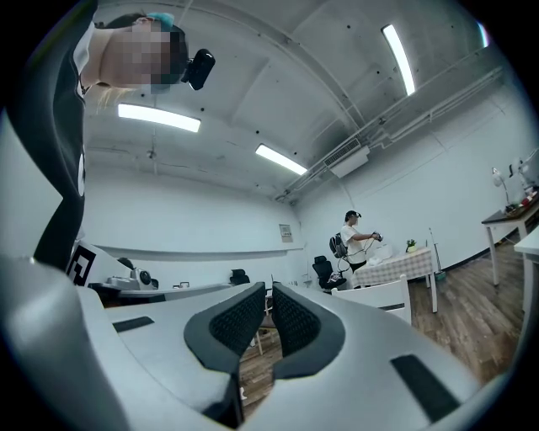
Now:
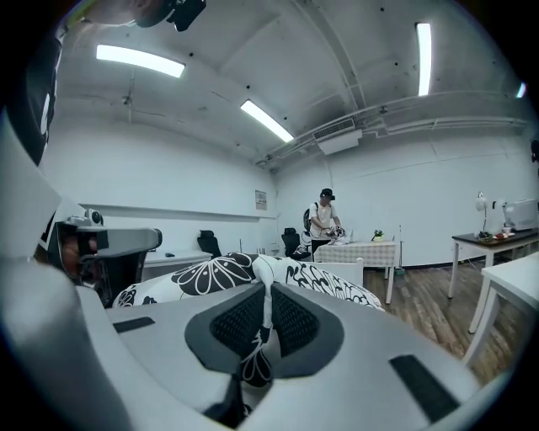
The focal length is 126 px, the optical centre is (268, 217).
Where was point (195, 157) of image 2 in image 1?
[220, 202]
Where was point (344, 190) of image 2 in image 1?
[366, 209]
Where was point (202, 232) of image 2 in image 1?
[234, 272]
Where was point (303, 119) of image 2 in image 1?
[312, 150]
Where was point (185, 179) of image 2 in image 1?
[213, 223]
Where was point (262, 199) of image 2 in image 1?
[287, 231]
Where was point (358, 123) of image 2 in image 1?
[362, 140]
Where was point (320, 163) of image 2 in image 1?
[336, 187]
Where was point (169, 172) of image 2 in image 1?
[198, 218]
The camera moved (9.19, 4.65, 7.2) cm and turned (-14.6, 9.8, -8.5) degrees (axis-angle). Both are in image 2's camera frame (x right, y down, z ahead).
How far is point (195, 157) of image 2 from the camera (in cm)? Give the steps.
Match in image 1: (220, 202)
Lens distortion: too large to triangulate
Depth by eye ≈ 231.5 cm
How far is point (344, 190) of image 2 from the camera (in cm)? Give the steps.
Match in image 1: (366, 209)
Lens distortion: too large to triangulate
Depth by eye ≈ 285.6 cm
